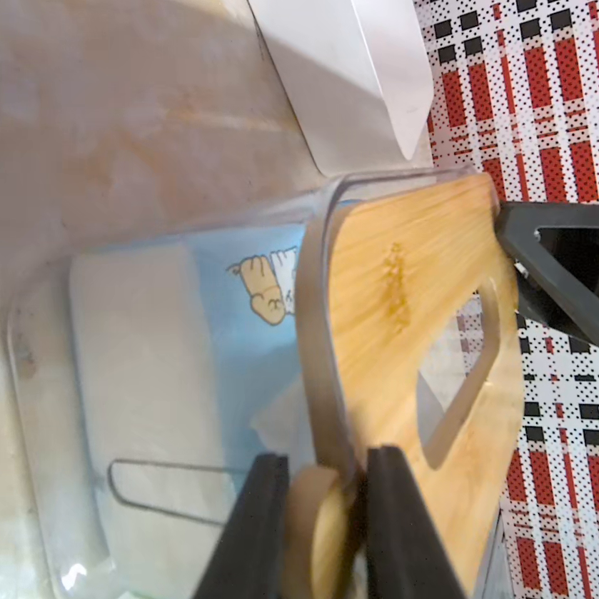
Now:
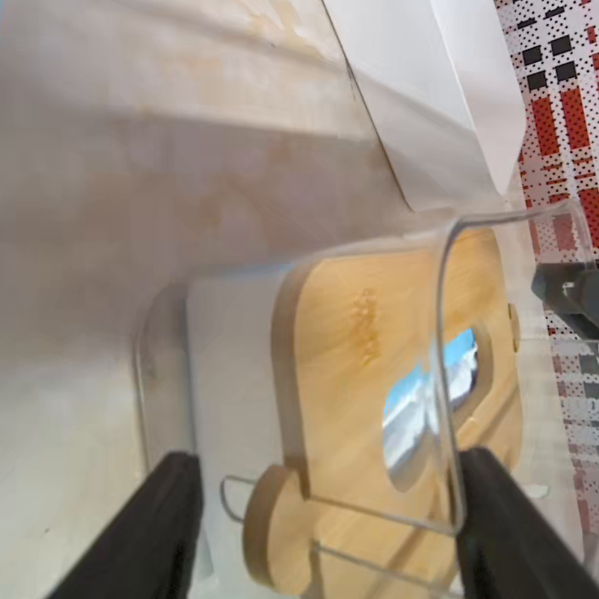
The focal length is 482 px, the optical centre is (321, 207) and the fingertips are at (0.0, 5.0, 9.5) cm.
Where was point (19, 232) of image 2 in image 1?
out of view
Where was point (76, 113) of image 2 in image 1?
out of view
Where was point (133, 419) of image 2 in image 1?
[6, 398]
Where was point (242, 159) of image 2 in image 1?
[136, 114]
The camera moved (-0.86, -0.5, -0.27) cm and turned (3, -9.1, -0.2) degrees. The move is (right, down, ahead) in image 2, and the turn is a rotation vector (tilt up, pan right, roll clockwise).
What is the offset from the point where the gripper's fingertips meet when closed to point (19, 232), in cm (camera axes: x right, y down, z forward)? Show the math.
Same point in image 1: out of view, so can't triangulate
Depth by eye ≈ 13.4 cm
Right of the camera = (x − centre x) × depth ÷ focal length = (19 − 321) × 13.4 ÷ 482 = -8.4 cm
Down from the camera = (y − centre y) × depth ÷ focal length = (232 − 207) × 13.4 ÷ 482 = 0.7 cm
Offset = (right, down, depth) − fingertips = (-8.4, 0.7, 13.4) − (0.0, 5.0, 9.5) = (-8.4, -4.3, 3.9) cm
Is that point where the fingertips would close? no
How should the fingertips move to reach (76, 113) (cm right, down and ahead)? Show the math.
Same point in image 1: out of view, so can't triangulate
Depth by eye ≈ 15.3 cm
Right of the camera ≈ -7.8 cm
Down from the camera ≈ -2.8 cm
Offset = (right, down, depth) − fingertips = (-7.8, -2.8, 15.3) − (0.0, 5.0, 9.5) = (-7.8, -7.8, 5.8) cm
Is that point where the fingertips would close? no
